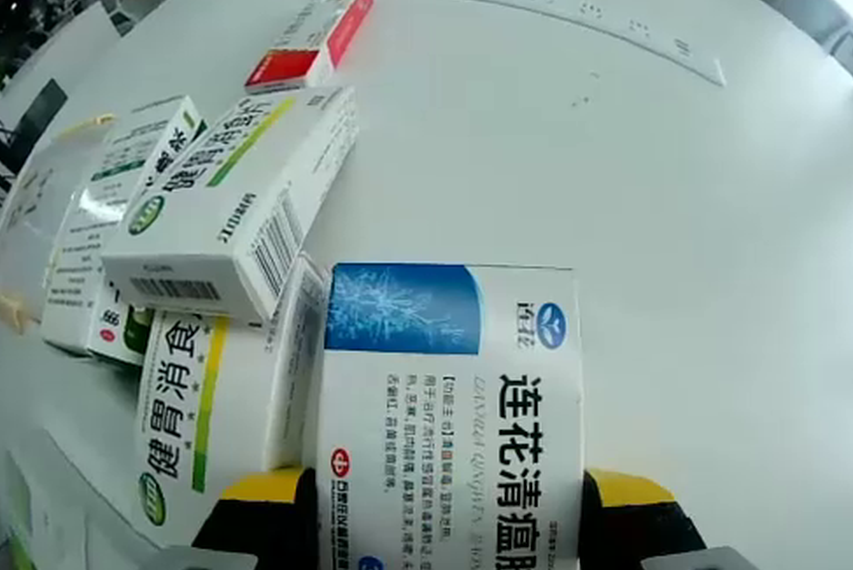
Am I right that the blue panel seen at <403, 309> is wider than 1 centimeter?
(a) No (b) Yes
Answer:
b
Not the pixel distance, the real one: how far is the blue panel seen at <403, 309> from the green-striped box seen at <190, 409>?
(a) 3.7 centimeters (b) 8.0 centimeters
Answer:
b
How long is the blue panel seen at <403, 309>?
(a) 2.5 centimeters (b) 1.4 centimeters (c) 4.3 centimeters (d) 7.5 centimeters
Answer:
c
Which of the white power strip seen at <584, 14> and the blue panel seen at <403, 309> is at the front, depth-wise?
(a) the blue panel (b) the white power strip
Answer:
a
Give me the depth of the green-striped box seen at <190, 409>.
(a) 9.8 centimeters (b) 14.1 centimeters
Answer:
a
